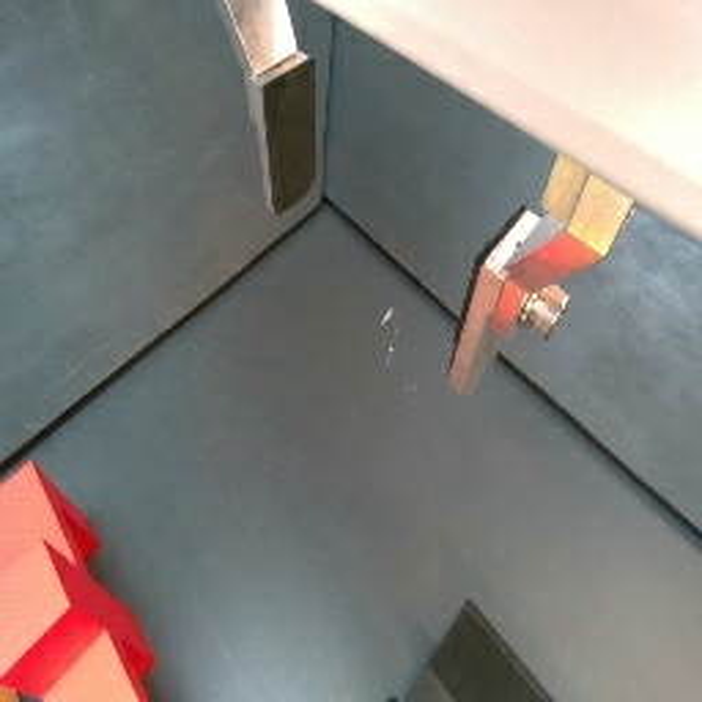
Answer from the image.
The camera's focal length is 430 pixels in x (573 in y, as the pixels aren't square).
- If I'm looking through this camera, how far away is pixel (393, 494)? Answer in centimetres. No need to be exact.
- 30 cm.
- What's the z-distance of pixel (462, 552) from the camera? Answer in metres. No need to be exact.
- 0.28 m.
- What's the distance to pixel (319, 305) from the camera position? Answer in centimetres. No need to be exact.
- 38 cm.
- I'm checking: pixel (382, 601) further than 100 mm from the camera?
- Yes.
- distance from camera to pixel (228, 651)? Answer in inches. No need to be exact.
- 10 in.
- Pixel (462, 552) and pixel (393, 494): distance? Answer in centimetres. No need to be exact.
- 5 cm.
